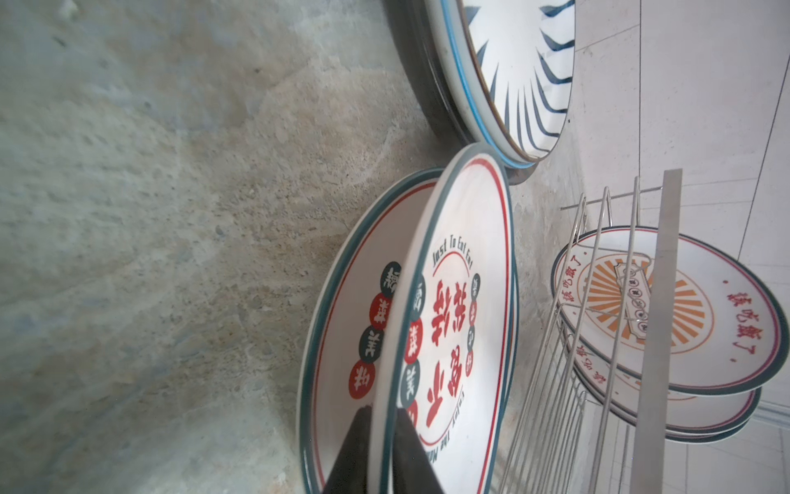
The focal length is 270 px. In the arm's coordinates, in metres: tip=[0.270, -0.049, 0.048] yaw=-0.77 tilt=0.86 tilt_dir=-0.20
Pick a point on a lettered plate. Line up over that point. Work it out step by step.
Lettered plate: at (355, 285)
Going straight down, the gripper lands at: (312, 382)
Error right in the picture ≈ 0.003 m
Error up in the picture ≈ 0.041 m
Picture right, in the arm's axes = (cos(yaw), sin(yaw)) = (cos(-0.77), sin(-0.77)) = (0.718, -0.696)
Picture up, in the arm's axes = (-sin(yaw), cos(yaw)) = (0.696, 0.718)
Move = error right × picture right + error up × picture up = 0.003 × (0.718, -0.696) + 0.041 × (0.696, 0.718) = (0.031, 0.027) m
Target = tip + move = (0.270, -0.049) + (0.031, 0.027) = (0.301, -0.022) m
Distance to move = √(0.031² + 0.027²) = 0.041 m
Lined up already (within 0.02 m)? 0.041 ≥ 0.02, so no
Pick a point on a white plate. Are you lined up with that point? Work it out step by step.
White plate: at (442, 371)
Going straight down, the gripper lands at: (312, 382)
Error right in the picture ≈ 0.065 m
Error up in the picture ≈ -0.008 m, ignoring height (the point only appears above the landing spot because of the viewpoint)
Picture right, in the arm's axes = (cos(yaw), sin(yaw)) = (cos(-0.77), sin(-0.77)) = (0.718, -0.696)
Picture up, in the arm's axes = (-sin(yaw), cos(yaw)) = (0.696, 0.718)
Move = error right × picture right + error up × picture up = 0.065 × (0.718, -0.696) + (-0.008) × (0.696, 0.718) = (0.041, -0.051) m
Target = tip + move = (0.270, -0.049) + (0.041, -0.051) = (0.311, -0.100) m
Distance to move = √(0.041² + (-0.051)²) = 0.065 m
Lined up (within 0.02 m)? 0.065 ≥ 0.02, so no
